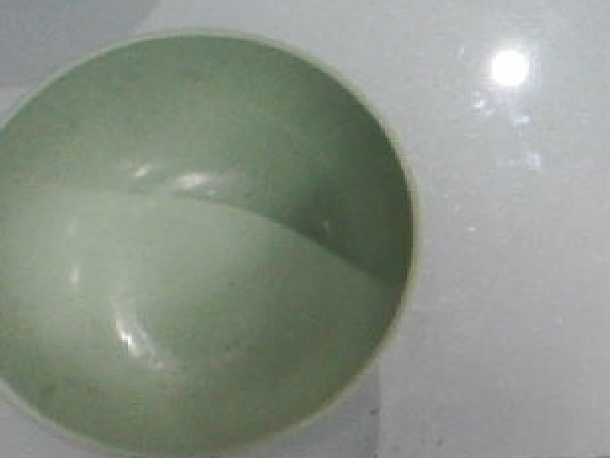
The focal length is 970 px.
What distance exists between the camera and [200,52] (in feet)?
0.998

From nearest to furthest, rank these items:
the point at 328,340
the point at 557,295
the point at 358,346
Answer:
the point at 358,346, the point at 328,340, the point at 557,295

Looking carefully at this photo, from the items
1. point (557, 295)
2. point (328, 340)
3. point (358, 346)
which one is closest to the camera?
point (358, 346)

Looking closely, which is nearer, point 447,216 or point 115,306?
point 115,306

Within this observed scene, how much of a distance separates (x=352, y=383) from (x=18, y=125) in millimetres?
127

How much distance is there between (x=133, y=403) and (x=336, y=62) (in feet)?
0.486

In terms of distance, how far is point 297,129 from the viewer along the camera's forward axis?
0.315 meters

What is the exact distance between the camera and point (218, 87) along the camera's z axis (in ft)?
1.029

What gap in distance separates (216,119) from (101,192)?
0.145 ft

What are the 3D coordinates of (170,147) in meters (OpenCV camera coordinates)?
(-0.044, -0.027, 0.327)

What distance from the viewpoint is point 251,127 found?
0.321 m

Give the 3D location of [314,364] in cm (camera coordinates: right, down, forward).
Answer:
(0.3, 4.2, 30.2)

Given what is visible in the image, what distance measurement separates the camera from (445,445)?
0.313 meters

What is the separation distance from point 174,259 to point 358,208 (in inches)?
2.64

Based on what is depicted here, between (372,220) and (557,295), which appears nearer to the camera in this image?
(372,220)

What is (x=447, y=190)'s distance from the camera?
0.345 m

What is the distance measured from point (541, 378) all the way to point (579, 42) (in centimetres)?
13.0

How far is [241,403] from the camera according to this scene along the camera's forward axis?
11.94 inches

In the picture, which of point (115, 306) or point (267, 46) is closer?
point (267, 46)

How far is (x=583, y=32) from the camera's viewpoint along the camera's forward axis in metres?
0.367

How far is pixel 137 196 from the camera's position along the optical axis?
32.9 cm

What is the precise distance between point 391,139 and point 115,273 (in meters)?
0.105

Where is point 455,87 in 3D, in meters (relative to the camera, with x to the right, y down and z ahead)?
(0.056, -0.052, 0.361)
